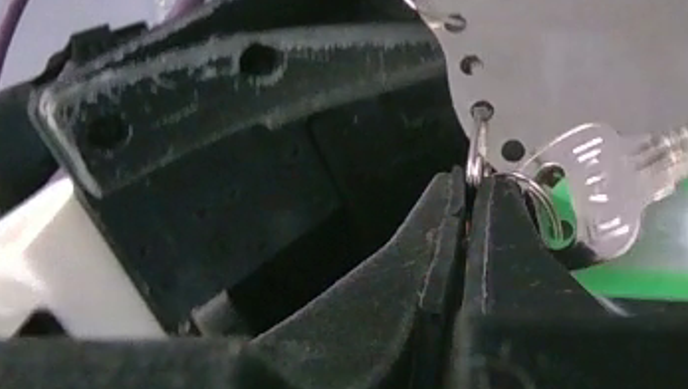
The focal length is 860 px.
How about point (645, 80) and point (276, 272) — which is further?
point (276, 272)

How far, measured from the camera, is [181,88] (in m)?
0.18

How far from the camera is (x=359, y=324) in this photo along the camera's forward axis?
83mm

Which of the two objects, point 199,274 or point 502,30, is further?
point 199,274

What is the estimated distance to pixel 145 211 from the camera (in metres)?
0.20

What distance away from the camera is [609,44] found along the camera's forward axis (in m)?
0.15

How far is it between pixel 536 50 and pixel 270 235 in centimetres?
8.9

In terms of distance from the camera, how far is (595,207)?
15.2cm

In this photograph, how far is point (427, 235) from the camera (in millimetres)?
109

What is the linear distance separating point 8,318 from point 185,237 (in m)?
0.04

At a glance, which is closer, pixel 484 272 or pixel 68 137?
pixel 484 272

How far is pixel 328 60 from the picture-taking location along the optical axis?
179 mm

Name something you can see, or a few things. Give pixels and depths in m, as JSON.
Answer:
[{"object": "keys", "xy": [609, 173], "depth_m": 0.153}]

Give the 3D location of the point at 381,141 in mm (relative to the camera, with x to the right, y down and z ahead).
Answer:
(10, -14, 222)

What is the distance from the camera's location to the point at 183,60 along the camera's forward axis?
0.18 meters

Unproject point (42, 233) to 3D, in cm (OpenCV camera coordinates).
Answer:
(-6.3, 0.7, 20.3)

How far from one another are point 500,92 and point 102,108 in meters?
0.08
